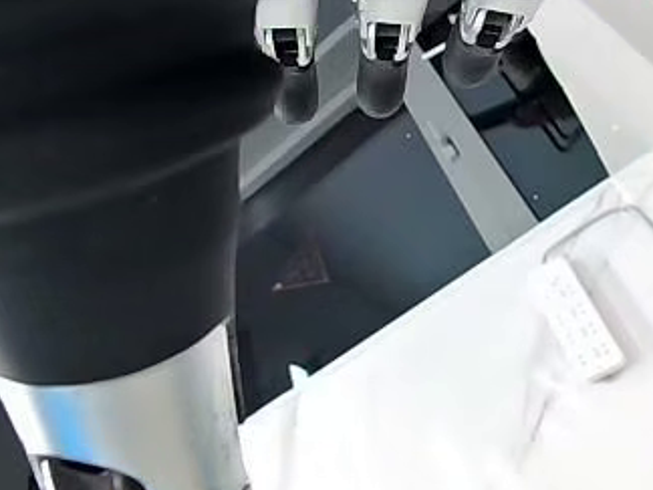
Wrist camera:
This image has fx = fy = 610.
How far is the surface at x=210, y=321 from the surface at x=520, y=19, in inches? The segment joining the surface at x=210, y=321 and the surface at x=520, y=19 has a length of 5.5 in.
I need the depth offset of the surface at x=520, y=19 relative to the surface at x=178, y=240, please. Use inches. Measured from the camera, the surface at x=520, y=19 sits behind the surface at x=178, y=240 by 4.2 in.
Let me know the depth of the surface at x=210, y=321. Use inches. The estimated depth of the surface at x=210, y=321 from the camera is 2.6 in.
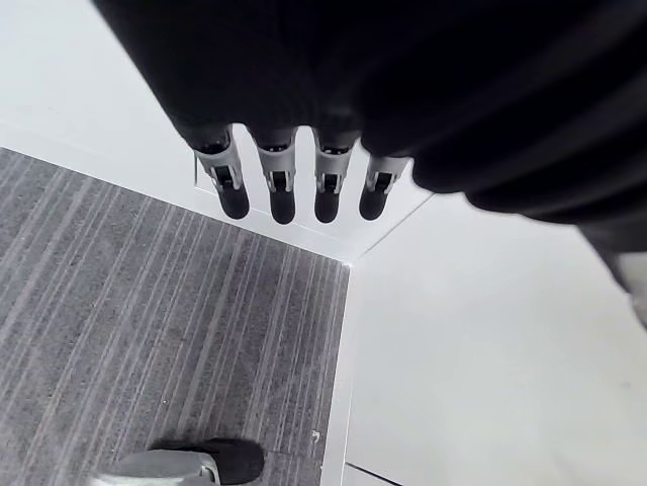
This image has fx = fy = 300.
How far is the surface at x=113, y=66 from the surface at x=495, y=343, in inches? The segment joining the surface at x=113, y=66 and the surface at x=495, y=343 has a length of 23.7 in.
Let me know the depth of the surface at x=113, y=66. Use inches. The estimated depth of the surface at x=113, y=66 from the camera is 17.3 in.
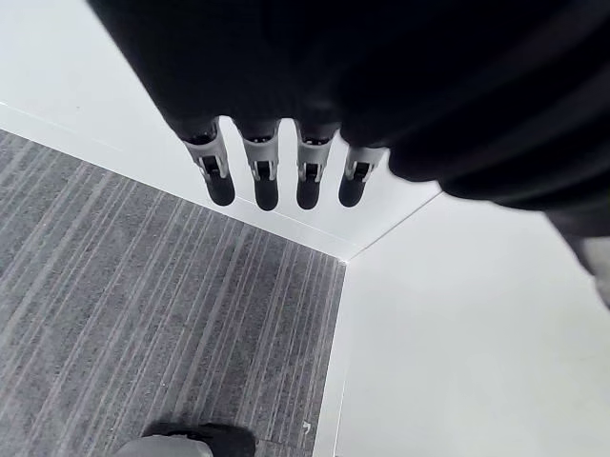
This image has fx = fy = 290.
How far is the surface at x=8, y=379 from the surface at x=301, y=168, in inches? The segment joining the surface at x=8, y=379 and the surface at x=301, y=168 has a length of 26.2 in.
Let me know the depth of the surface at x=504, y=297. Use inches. The estimated depth of the surface at x=504, y=297 from the camera is 11.1 in.
